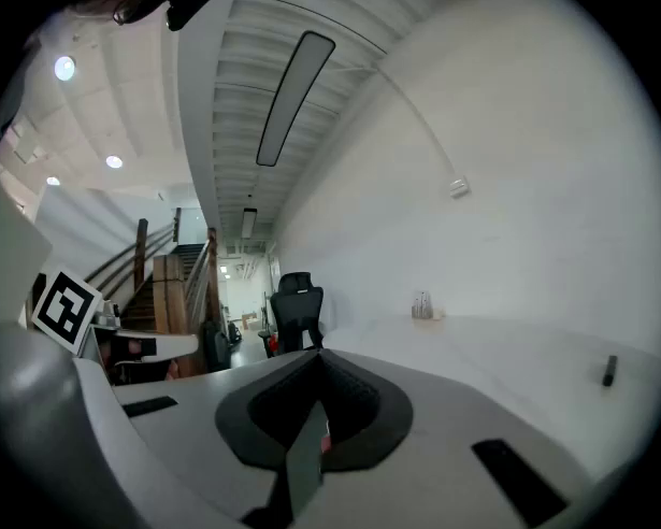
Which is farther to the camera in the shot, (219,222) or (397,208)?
(219,222)

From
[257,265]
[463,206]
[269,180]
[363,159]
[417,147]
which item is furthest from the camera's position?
[257,265]

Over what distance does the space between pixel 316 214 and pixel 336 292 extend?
86.0cm

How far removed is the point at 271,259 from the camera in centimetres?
348.1

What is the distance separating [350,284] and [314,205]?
38.80 inches

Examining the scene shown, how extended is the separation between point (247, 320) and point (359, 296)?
133.09 inches

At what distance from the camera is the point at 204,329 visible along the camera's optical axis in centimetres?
162.2

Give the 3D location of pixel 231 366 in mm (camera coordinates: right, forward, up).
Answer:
(-1534, 2029, -1589)

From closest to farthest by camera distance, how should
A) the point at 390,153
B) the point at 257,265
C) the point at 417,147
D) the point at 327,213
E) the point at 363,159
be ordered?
the point at 417,147 < the point at 390,153 < the point at 363,159 < the point at 327,213 < the point at 257,265

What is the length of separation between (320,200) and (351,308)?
3.579 feet

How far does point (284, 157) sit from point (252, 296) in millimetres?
3173

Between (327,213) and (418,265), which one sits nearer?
(418,265)

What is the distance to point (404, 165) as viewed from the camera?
31.16 inches

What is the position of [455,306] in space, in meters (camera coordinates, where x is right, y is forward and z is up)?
(0.560, 0.617, -0.187)

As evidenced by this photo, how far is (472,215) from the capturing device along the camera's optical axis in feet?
1.783

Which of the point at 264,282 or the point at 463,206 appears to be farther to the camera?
the point at 264,282

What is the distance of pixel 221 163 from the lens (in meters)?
1.472

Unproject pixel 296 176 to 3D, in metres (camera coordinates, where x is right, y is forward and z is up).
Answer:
(-0.462, 2.036, 1.201)

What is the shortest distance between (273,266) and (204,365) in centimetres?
228.6

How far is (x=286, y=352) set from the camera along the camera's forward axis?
1.220m

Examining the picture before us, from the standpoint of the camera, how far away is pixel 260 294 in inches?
147.53

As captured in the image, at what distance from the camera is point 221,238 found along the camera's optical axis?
3115mm

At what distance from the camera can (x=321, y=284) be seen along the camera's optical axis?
5.438 ft
